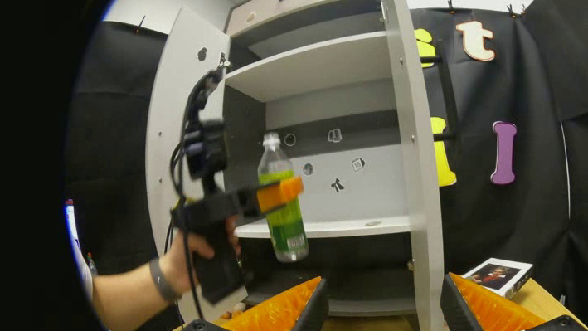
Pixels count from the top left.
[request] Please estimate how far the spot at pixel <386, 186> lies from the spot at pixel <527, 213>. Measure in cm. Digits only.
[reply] 75.4
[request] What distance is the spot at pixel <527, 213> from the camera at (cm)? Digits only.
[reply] 77.2
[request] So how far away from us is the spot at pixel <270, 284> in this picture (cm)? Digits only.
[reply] 67.0
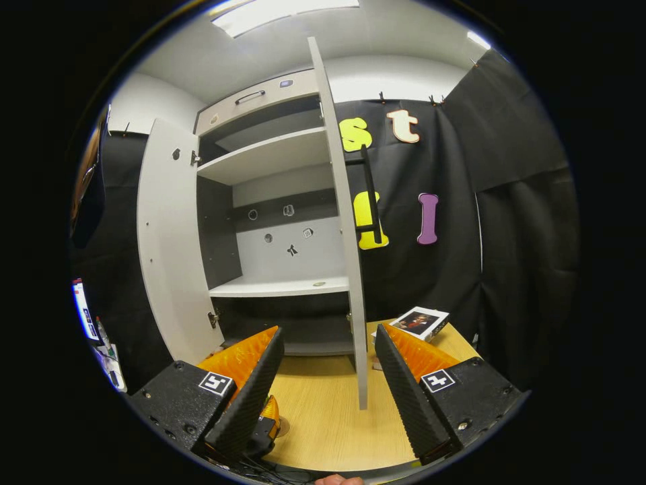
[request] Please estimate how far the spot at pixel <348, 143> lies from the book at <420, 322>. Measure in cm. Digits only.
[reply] 94.7
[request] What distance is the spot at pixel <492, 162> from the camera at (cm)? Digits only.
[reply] 86.9
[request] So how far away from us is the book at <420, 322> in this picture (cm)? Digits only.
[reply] 59.8
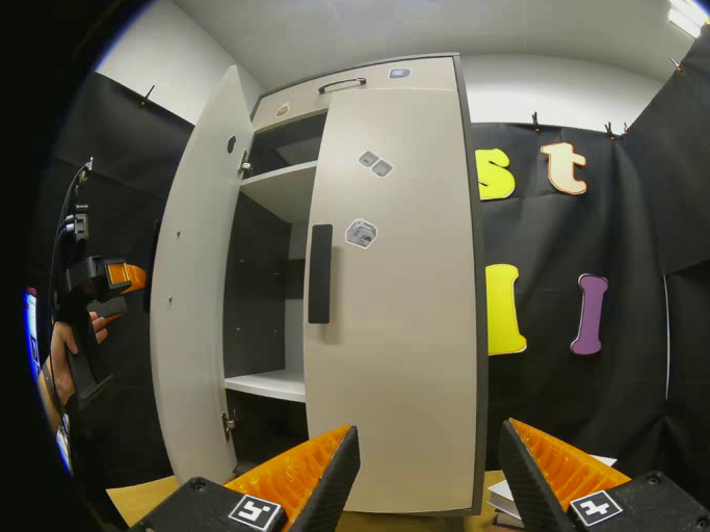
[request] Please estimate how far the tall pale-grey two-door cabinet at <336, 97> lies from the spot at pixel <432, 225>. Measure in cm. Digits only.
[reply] 36.4
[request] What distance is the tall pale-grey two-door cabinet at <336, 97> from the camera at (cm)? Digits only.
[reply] 55.4
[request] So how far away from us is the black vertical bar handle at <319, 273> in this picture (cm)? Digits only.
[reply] 43.7
